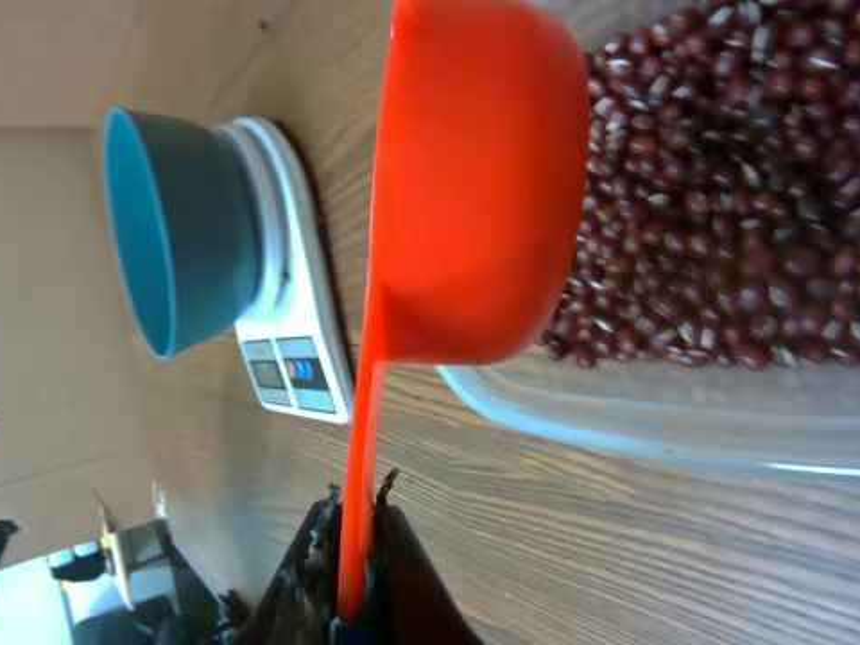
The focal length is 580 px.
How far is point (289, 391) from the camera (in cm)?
44.3
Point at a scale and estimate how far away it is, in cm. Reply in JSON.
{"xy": [291, 341], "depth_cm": 40.8}
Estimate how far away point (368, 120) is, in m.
0.320
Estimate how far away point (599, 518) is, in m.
0.236
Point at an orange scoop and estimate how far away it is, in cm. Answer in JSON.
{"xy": [481, 137], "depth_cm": 9.0}
